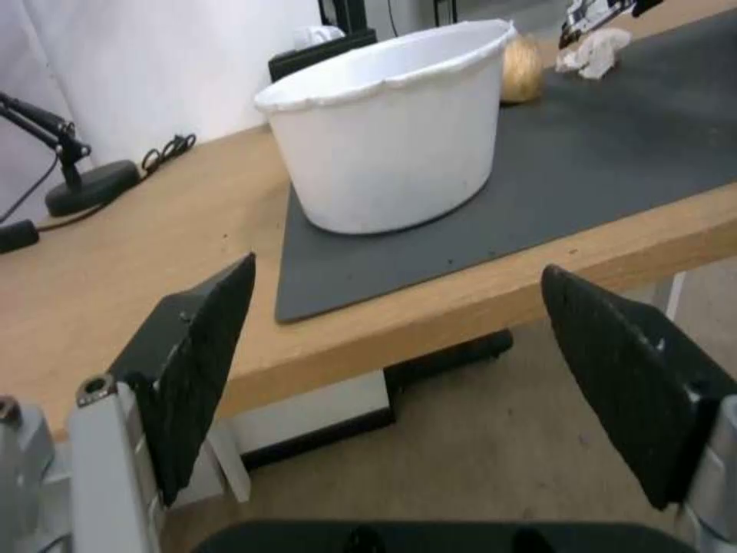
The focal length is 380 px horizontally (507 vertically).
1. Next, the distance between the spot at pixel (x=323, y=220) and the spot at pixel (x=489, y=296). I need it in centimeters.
15.1 cm.
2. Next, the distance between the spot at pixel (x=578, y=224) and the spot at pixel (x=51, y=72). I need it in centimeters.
90.1 cm.
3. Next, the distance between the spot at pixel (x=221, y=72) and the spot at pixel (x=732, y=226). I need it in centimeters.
80.6 cm.
